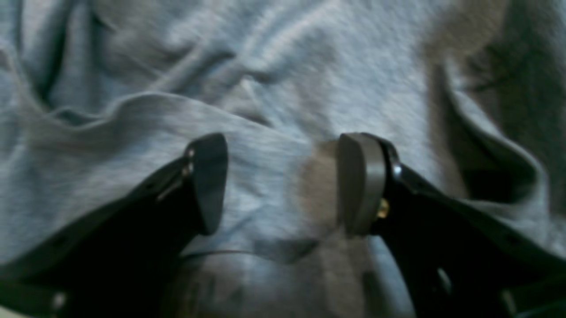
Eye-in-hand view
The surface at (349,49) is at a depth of 13.9 cm.
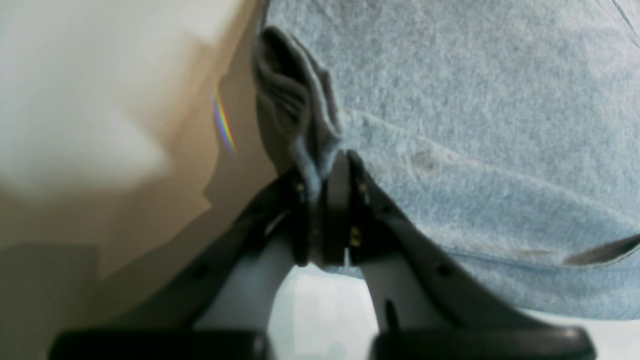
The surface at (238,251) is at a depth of 6.5 cm.
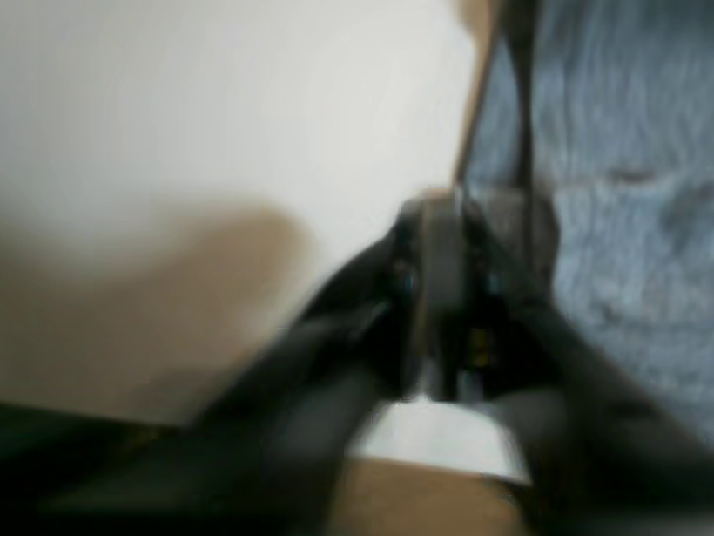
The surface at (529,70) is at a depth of 16.2 cm.
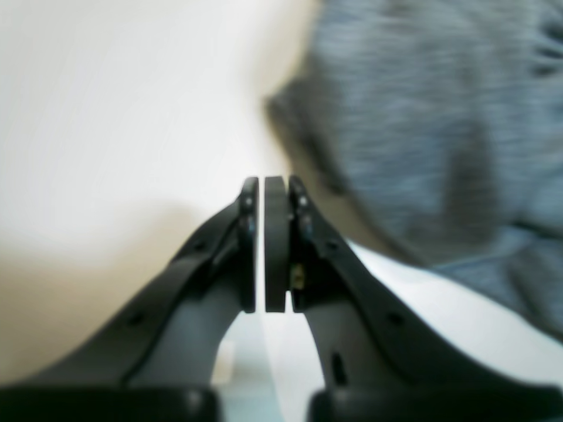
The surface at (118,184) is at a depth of 19.1 cm.
